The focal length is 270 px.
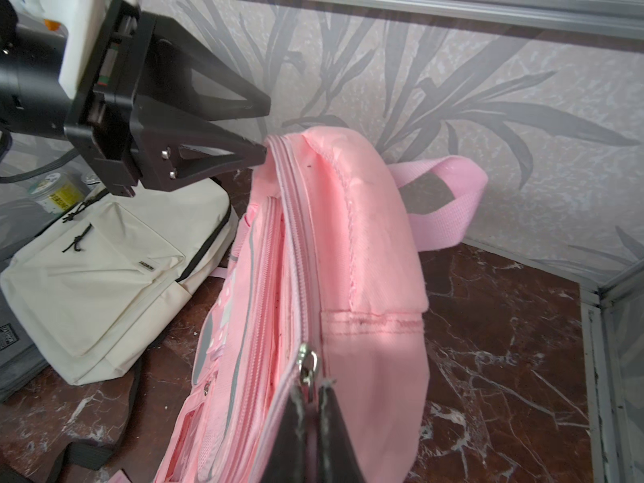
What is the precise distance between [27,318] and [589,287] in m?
1.055

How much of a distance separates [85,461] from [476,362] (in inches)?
24.61

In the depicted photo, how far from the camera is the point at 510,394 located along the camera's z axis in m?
0.446

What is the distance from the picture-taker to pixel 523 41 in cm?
38.7

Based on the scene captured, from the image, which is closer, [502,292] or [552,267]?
[502,292]

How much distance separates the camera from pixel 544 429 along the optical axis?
1.375 feet

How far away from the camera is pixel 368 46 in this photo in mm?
468

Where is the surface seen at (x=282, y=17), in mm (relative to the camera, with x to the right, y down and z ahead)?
(-73, -378, 491)

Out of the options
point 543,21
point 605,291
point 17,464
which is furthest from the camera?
point 605,291

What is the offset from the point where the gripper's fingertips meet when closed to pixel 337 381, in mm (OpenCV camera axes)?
(9, -3, 5)

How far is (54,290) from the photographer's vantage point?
1.523 feet

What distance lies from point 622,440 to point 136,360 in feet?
2.632

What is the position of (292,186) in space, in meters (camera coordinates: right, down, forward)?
(-0.016, -0.026, 0.137)

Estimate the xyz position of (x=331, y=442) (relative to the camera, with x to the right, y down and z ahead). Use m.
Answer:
(0.002, 0.047, 0.068)

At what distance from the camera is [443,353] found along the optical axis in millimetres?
480

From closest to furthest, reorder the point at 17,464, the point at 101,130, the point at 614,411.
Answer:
1. the point at 101,130
2. the point at 17,464
3. the point at 614,411

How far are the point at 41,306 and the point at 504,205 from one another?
88.0 cm

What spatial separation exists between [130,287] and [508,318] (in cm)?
69.3

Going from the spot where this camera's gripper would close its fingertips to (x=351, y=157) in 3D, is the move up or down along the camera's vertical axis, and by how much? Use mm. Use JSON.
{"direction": "up", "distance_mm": 93}

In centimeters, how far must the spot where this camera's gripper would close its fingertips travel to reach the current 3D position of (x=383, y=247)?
6.6

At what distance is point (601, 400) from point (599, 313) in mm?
171

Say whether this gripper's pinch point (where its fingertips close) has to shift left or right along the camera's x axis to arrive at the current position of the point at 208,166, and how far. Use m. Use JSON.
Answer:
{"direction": "left", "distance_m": 0.079}

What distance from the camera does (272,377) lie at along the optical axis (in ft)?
0.389

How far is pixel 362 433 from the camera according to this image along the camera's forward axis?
10.2 cm

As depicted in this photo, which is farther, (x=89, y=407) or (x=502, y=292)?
(x=502, y=292)

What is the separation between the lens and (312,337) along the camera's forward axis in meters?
0.099

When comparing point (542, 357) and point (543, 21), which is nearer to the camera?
point (543, 21)
